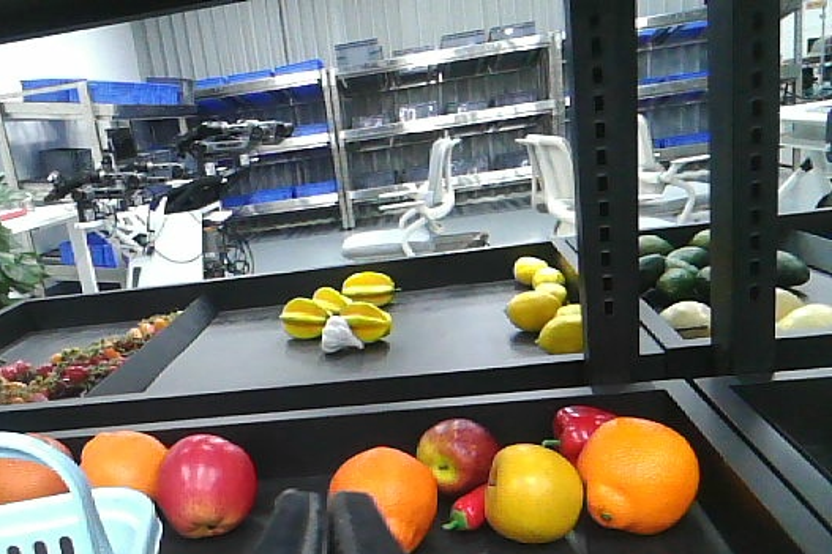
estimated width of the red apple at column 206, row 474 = 3.6 inches
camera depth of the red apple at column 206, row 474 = 28.1 inches
